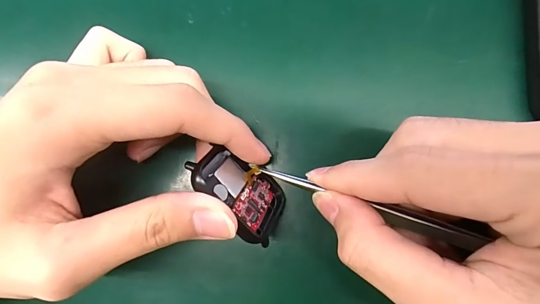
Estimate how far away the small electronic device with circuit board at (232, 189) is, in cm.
14.6
